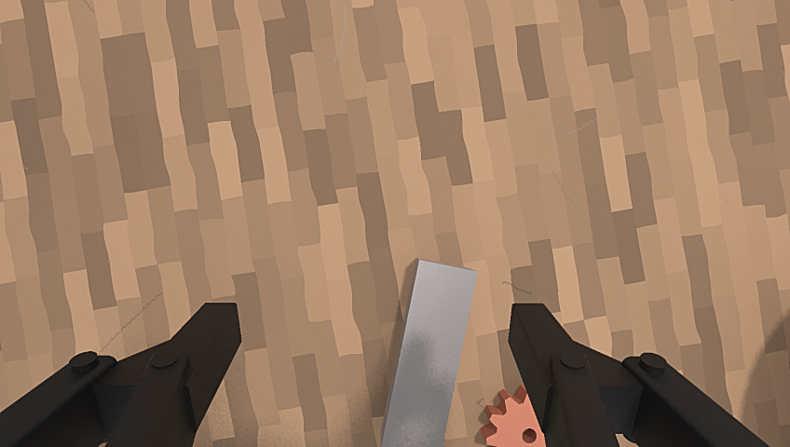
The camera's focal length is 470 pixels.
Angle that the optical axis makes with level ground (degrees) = 88 deg
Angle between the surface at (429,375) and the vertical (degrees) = 90 deg
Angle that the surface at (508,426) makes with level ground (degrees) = 0 deg
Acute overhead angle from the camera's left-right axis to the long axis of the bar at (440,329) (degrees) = 78 deg
